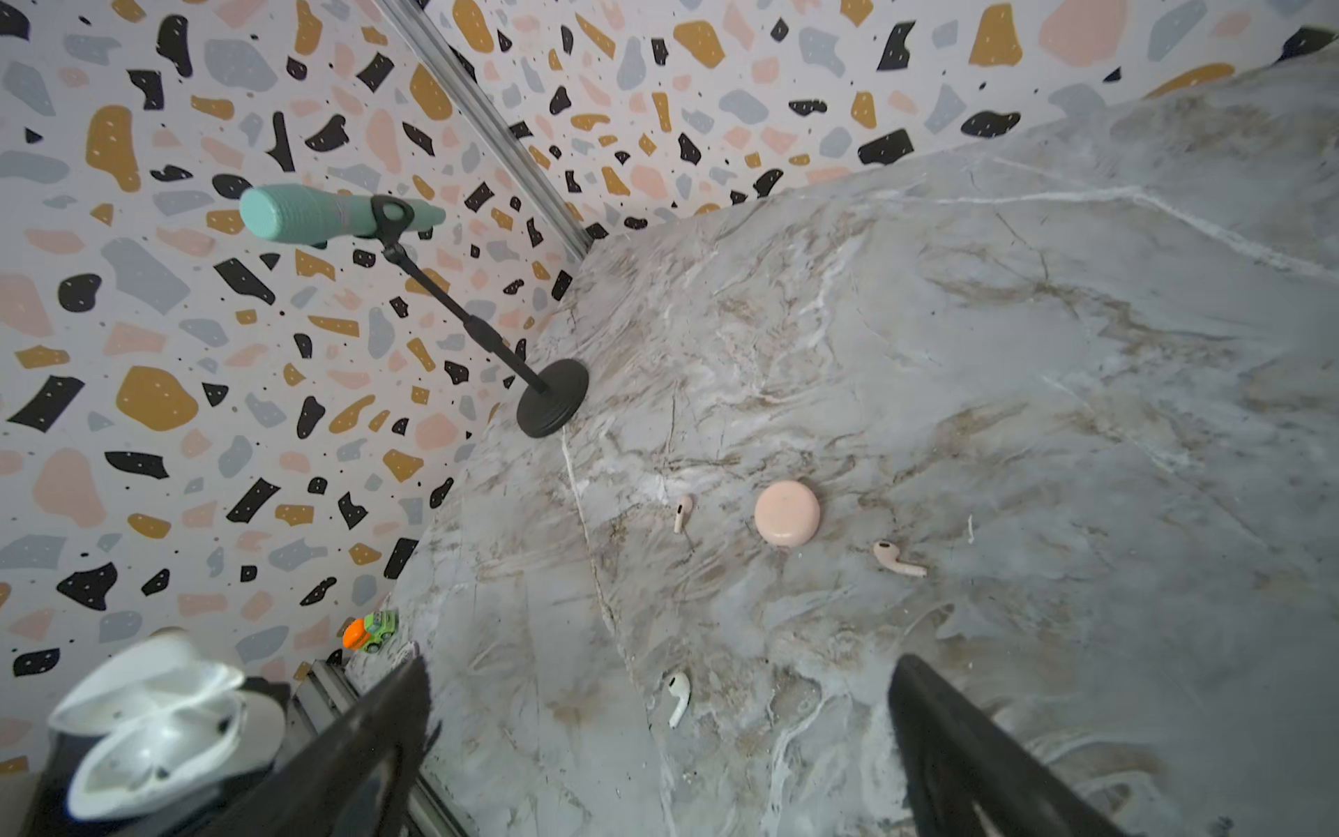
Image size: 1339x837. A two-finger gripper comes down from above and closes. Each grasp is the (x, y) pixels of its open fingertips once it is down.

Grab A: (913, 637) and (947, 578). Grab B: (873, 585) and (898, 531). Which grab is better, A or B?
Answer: B

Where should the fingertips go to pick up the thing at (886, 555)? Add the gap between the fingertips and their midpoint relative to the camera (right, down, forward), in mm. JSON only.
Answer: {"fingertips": [[882, 590], [905, 533]], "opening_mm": 40, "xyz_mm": [156, 92, 313]}

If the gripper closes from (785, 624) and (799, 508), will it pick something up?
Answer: No

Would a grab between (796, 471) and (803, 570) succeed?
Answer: Yes

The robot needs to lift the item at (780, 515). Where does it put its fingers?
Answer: [[755, 547], [826, 490]]

